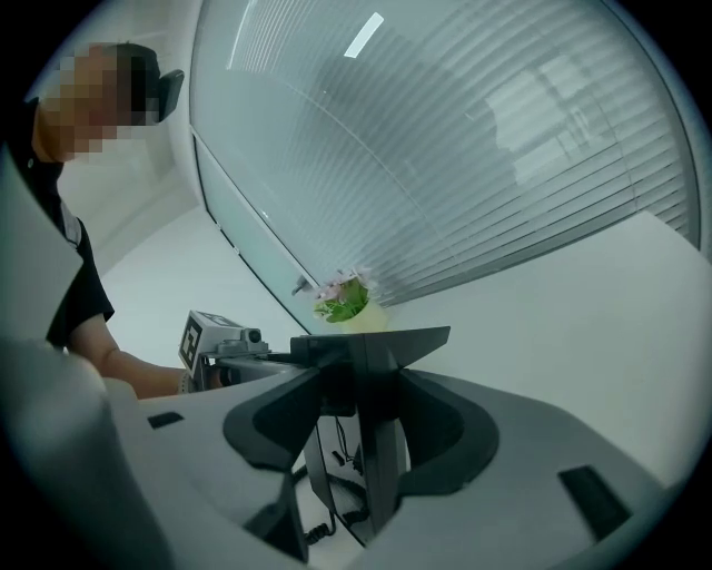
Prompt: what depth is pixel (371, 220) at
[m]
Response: approx. 0.407 m

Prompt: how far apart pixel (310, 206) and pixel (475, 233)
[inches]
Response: approx. 17.8 in

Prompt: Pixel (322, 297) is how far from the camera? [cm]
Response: approx. 44.0 cm

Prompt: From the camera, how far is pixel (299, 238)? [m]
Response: approx. 0.622 m

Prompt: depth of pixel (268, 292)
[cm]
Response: approx. 143.8 cm

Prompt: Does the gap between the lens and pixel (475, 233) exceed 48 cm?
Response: no

